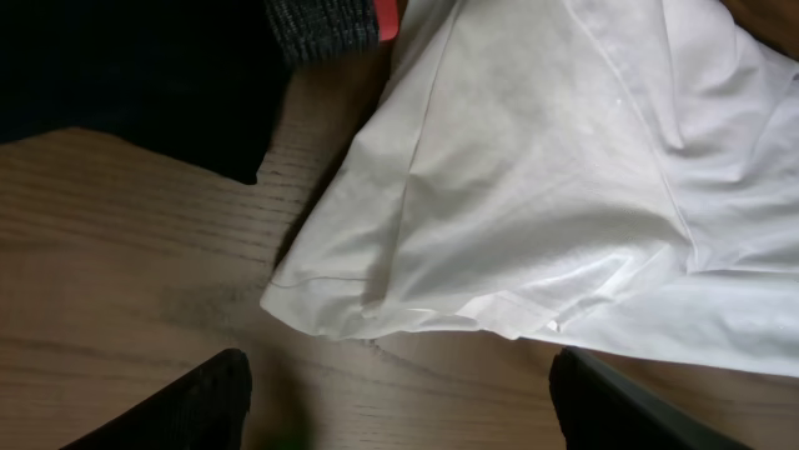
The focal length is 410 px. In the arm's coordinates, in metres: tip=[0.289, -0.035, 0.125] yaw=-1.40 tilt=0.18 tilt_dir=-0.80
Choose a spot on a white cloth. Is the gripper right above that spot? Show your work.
White cloth: at (567, 176)
Where the gripper would land: (365, 213)
Offset right in the picture ≈ 0.117 m
Offset up in the picture ≈ 0.011 m
Picture right, in the arm's axes = (cos(yaw), sin(yaw)) = (cos(-1.40), sin(-1.40)) = (0.170, -0.985)
Picture up, in the arm's axes = (-sin(yaw), cos(yaw)) = (0.985, 0.170)
Move = offset right * picture right + offset up * picture up = 0.117 * (0.170, -0.985) + 0.011 * (0.985, 0.170) = (0.031, -0.113) m
Goal = tip + move = (0.289, -0.035) + (0.031, -0.113) = (0.320, -0.148) m
Distance to move = sqrt(0.031^2 + (-0.113)^2) = 0.117 m
Lined up (within 0.02 m)? 0.117 >= 0.02, so no
